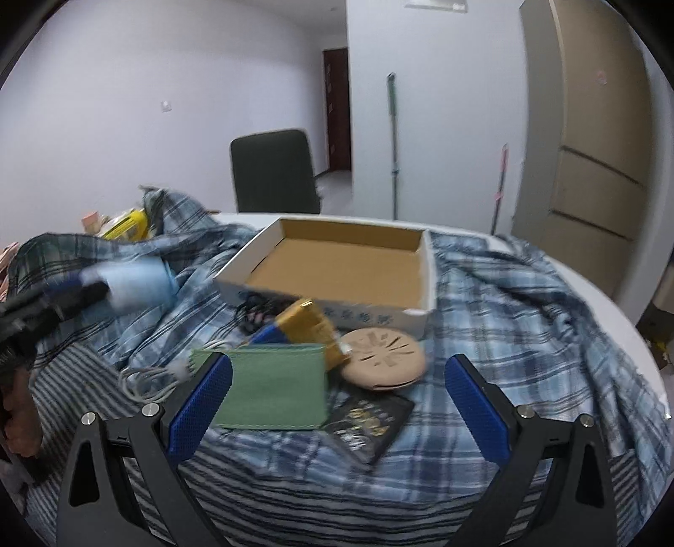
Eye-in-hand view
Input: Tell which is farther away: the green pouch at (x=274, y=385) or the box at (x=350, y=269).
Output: box
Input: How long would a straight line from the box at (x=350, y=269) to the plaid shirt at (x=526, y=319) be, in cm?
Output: 24.7
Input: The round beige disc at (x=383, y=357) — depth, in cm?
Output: 20.4
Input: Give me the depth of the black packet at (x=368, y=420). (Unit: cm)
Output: 16.4
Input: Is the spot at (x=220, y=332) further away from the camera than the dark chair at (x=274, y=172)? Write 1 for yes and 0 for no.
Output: 0
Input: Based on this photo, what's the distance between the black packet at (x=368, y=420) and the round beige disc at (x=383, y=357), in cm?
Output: 5.6
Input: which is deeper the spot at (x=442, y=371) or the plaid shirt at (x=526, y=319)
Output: plaid shirt at (x=526, y=319)
